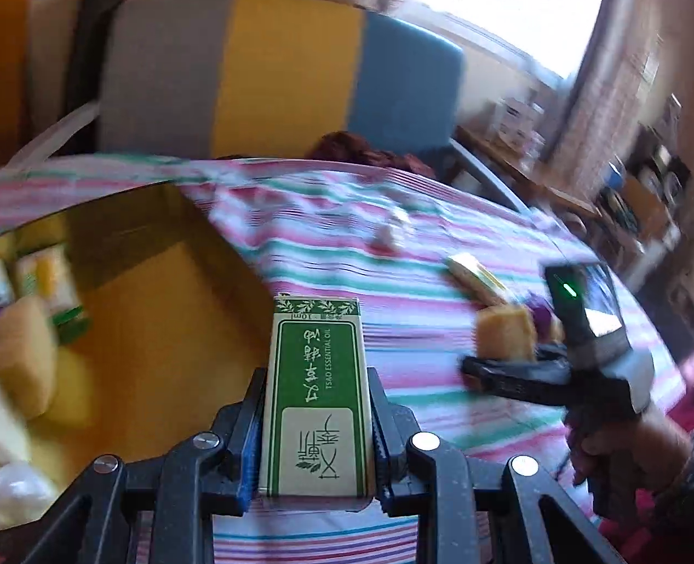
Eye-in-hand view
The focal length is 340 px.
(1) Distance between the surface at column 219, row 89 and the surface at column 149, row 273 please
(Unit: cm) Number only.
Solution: 74.7
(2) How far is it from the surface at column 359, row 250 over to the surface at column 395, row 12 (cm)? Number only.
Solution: 103.6
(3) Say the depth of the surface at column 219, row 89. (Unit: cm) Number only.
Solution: 77.9
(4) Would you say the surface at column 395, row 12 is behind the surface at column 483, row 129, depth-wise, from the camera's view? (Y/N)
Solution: N.
